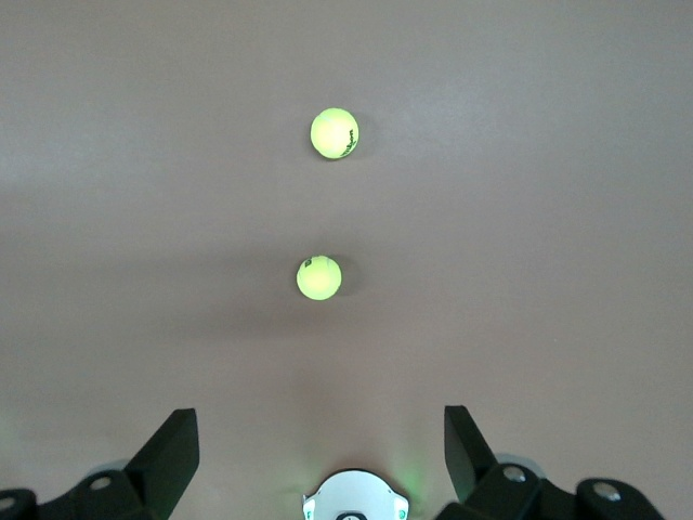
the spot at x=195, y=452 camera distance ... 153 mm
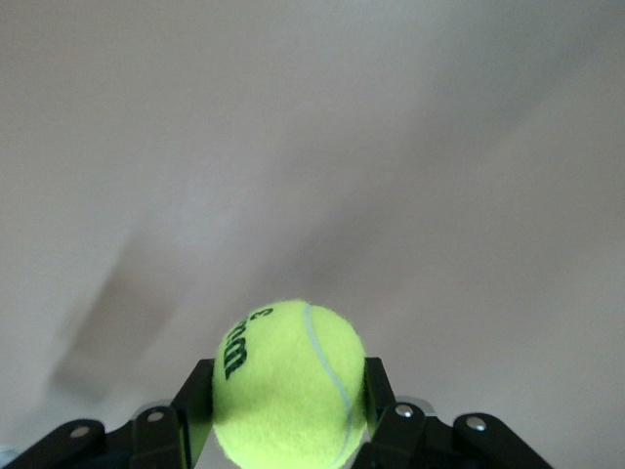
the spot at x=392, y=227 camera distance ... 341 mm
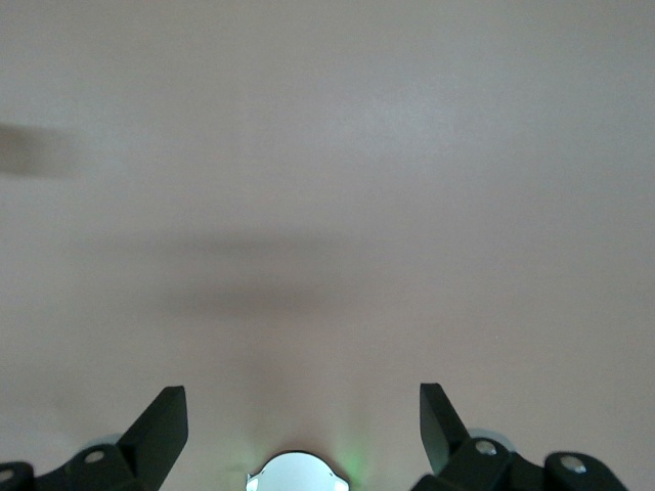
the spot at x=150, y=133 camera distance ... 620 mm
